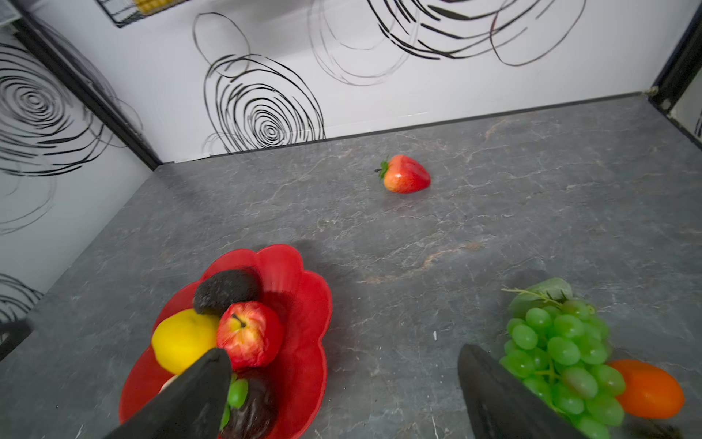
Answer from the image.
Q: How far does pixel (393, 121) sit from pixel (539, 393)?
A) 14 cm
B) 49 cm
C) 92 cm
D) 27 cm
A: B)
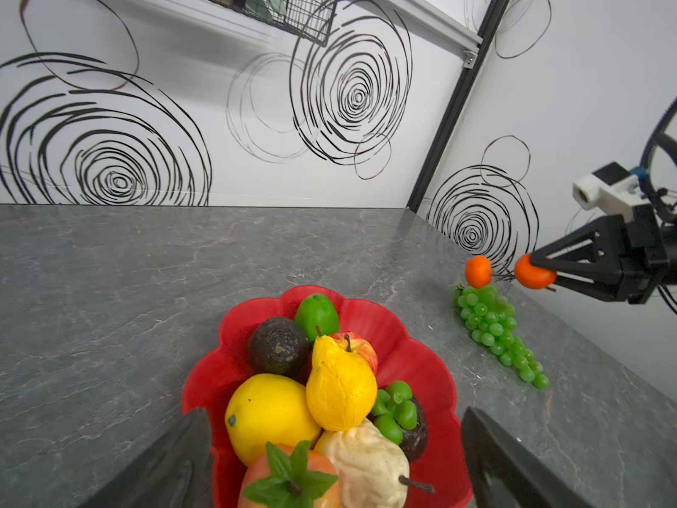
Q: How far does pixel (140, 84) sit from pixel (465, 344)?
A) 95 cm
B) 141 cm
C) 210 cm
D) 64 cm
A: D)
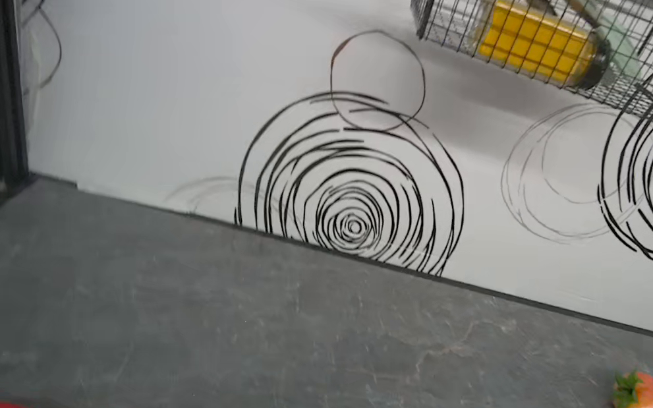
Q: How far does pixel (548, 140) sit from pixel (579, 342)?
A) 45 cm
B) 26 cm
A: B)
